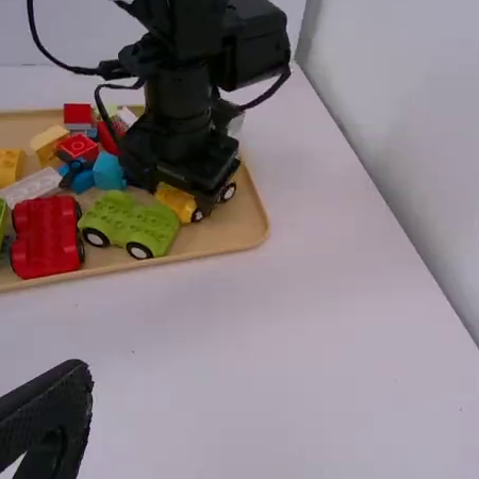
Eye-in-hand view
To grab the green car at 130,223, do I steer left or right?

left

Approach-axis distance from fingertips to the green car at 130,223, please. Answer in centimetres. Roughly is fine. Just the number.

33

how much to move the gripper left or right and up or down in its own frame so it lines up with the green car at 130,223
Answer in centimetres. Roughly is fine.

17 left, 11 down

